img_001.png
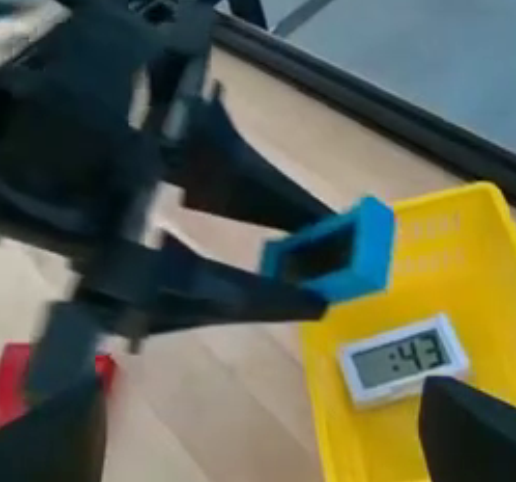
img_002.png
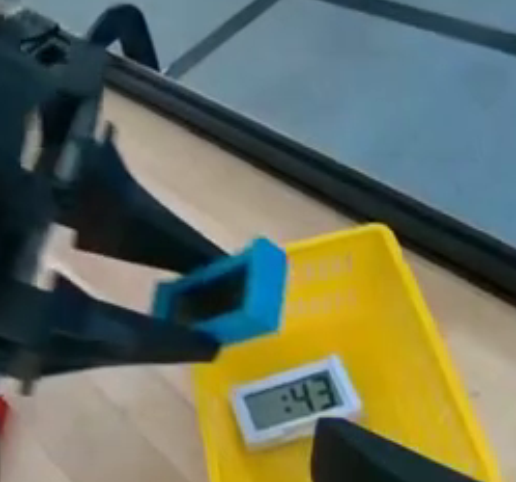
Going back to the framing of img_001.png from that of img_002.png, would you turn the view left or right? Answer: left
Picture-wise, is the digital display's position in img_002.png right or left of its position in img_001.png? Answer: left
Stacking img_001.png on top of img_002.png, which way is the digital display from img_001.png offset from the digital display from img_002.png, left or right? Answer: right
